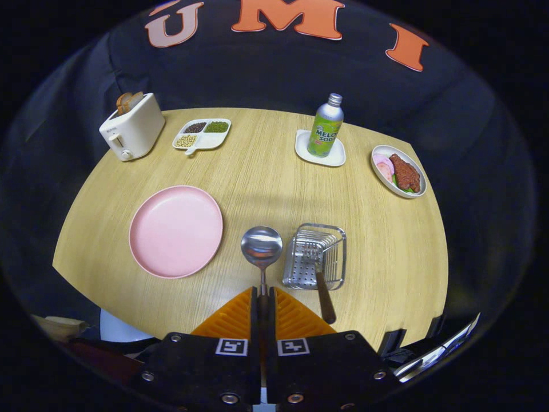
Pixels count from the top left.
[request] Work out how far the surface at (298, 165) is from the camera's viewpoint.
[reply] approx. 45.2 cm
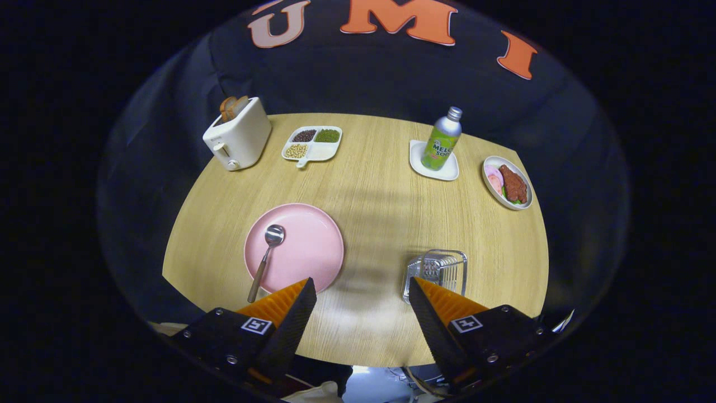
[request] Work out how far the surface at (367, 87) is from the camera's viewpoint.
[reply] approx. 52.9 cm
